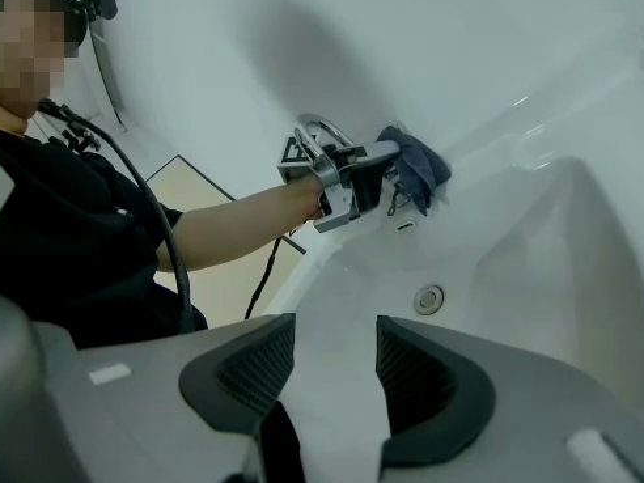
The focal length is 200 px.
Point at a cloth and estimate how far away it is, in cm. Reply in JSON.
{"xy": [416, 165], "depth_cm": 29.0}
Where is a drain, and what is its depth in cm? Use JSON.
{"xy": [428, 297], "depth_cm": 36.3}
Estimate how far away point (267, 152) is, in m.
0.632
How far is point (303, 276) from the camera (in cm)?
65.3
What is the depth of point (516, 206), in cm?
23.0
